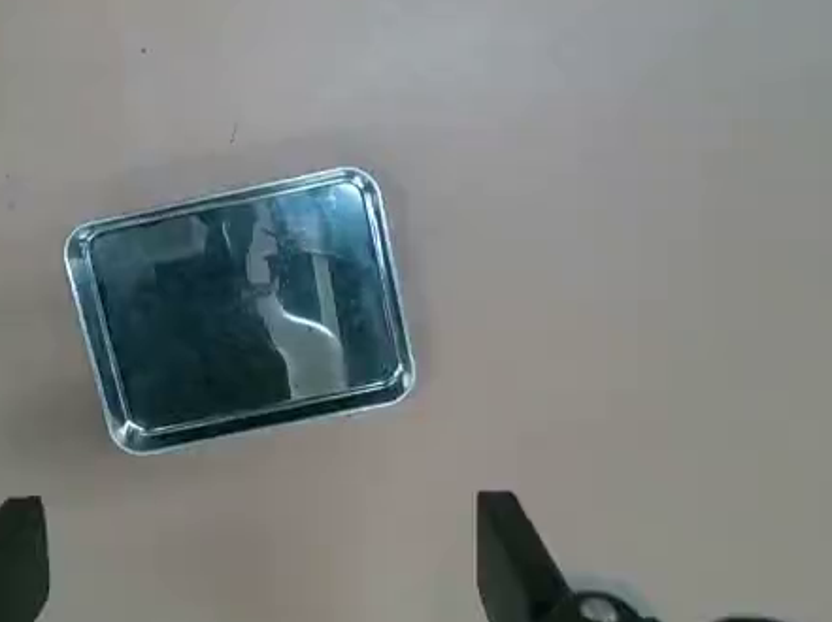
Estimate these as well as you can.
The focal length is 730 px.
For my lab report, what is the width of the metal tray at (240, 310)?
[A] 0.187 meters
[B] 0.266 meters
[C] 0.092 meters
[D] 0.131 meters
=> [B] 0.266 meters
